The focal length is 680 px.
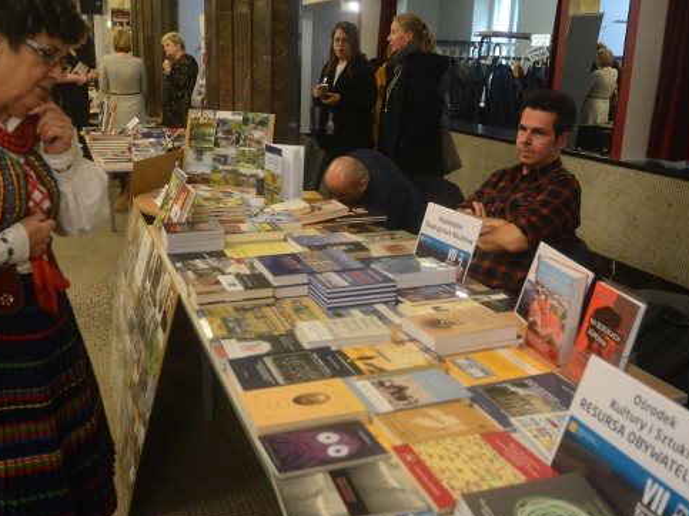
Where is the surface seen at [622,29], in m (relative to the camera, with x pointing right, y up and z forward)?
(1.98, 1.64, 4.90)

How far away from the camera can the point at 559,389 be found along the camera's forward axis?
1448 mm

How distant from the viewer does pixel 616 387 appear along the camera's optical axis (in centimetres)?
104

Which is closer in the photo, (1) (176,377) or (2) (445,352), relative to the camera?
(2) (445,352)

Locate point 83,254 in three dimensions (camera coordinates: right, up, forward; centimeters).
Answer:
(-200, 3, 512)

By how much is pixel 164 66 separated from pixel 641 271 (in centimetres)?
477

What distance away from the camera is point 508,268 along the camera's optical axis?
2.38m

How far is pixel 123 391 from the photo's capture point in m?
2.52

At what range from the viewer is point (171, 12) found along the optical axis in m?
8.26

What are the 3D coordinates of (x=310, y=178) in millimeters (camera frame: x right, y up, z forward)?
(-204, 469, 4000)

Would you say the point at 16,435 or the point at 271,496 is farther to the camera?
the point at 271,496

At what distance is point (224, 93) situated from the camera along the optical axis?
3898mm

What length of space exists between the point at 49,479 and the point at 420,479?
0.95 meters

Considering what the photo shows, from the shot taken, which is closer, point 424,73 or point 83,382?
point 83,382

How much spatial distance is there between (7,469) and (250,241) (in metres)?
1.17

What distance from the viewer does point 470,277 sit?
237 cm

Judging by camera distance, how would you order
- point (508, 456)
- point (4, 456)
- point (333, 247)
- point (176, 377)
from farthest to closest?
point (176, 377)
point (333, 247)
point (4, 456)
point (508, 456)

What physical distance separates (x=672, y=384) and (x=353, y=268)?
0.91 metres

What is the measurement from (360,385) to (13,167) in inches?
34.9

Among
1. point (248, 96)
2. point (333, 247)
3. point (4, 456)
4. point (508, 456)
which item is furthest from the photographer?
point (248, 96)

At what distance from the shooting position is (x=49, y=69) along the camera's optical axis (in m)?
1.46

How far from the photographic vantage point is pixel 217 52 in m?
3.83

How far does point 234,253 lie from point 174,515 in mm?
915
